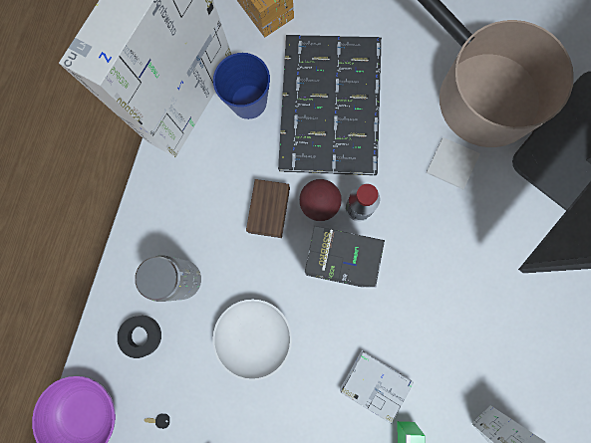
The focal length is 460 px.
Input: depth from camera for the box near 151,58
Tell me briefly.
Output: The depth of the box near 151,58 is 56.2 cm.
Input: Estimate the camera's range to the tile near 452,163. Use a full sentence.
Output: The estimated depth of the tile near 452,163 from the camera is 75.1 cm.
Input: The ball near 320,200 closer than 200 cm to the lens?
Output: Yes.
Input: What's the distance from my viewpoint to the point at 111,0? Use a full sentence.
Output: The point at 111,0 has a depth from the camera of 51.1 cm.
Input: Compare the point at 100,71 with the point at 577,271: which one is closer to the camera? Use a full sentence.
Output: For the point at 100,71 versus the point at 577,271, closer to the camera is the point at 100,71.
Input: Please report the distance between the lens and the point at 406,1. Use a full sentence.
Output: The camera is separated from the point at 406,1 by 80.1 cm.
Input: Answer this for the image: the point at 152,211 closer to the camera than the point at 123,136?
Output: Yes.
Input: Give the depth of the point at 268,193 relative to the camera. Use a full sentence.
Output: Relative to the camera, the point at 268,193 sits at a depth of 72.5 cm.
